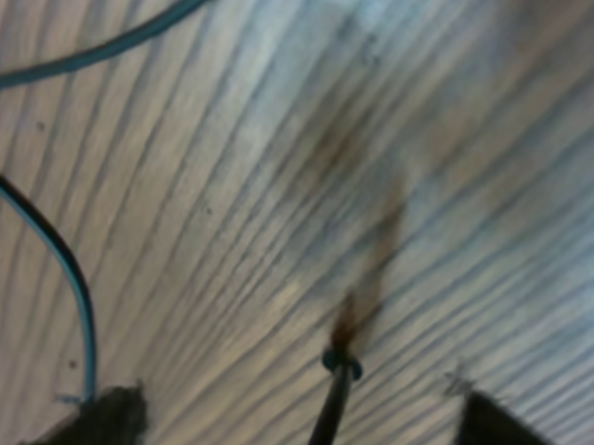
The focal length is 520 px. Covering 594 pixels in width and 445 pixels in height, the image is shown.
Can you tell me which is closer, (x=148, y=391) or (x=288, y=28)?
(x=288, y=28)

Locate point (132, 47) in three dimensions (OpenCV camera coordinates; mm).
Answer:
(-45, -48, 143)

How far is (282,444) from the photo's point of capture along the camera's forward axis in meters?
0.20

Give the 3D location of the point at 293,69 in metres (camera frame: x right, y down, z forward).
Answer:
(-0.001, -0.039, 0.134)

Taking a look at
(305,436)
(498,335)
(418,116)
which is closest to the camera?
(418,116)

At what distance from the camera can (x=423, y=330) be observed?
0.16 m

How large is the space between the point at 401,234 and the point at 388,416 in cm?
7.2

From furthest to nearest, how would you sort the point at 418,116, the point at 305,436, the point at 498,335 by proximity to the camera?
1. the point at 305,436
2. the point at 498,335
3. the point at 418,116

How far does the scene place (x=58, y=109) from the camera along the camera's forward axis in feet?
0.52

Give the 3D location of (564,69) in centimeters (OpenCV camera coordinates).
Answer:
(6.1, -3.5, 11.7)

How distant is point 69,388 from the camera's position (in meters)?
0.22

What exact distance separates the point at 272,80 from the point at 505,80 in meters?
0.06

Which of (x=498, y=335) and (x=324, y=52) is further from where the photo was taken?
(x=498, y=335)

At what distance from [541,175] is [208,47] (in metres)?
0.09

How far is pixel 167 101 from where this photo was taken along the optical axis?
0.15 m

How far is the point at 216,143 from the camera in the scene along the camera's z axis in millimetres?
150

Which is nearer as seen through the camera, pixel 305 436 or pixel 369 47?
pixel 369 47

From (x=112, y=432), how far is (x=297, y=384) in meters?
0.11

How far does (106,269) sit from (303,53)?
0.345ft

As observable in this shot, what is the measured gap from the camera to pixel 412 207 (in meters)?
0.14

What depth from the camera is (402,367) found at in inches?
6.62

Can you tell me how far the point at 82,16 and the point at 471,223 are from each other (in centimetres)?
12.0

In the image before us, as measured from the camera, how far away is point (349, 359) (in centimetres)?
17.3
